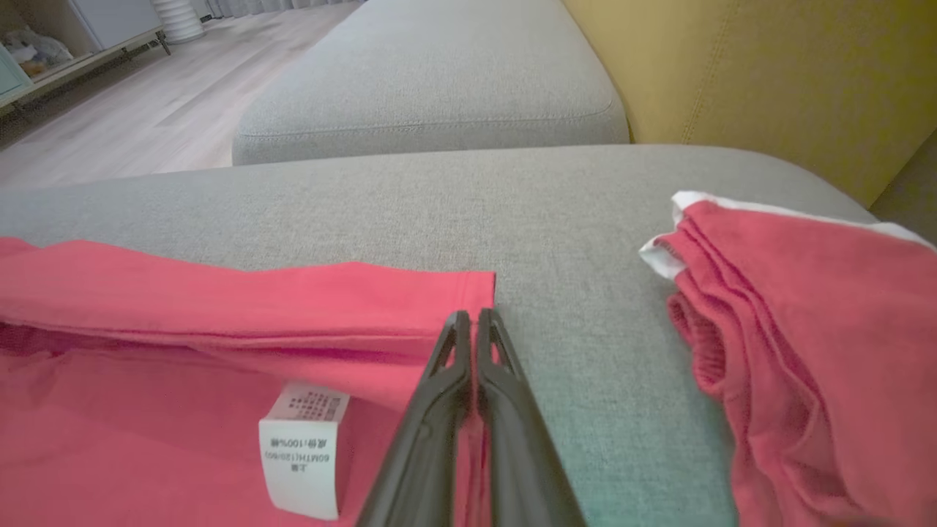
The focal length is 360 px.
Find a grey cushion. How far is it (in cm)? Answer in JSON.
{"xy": [434, 75], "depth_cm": 47.8}
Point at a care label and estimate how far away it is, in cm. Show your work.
Pixel: (301, 425)
Edge pixels: (261, 448), (337, 452)
Size in the image = sqrt((337 - 261)^2 + (452 - 448)^2) = 76 px
Real size: about 2.5 cm
Depth = focal length * real size / size in the image = 360 * 2.5 / 76 = 11.8 cm
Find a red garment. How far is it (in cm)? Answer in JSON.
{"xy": [154, 345], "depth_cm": 15.7}
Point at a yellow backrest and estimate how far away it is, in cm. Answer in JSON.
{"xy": [795, 79], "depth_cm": 33.1}
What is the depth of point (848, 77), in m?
0.32
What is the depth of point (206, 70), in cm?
186.5
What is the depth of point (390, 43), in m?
0.57
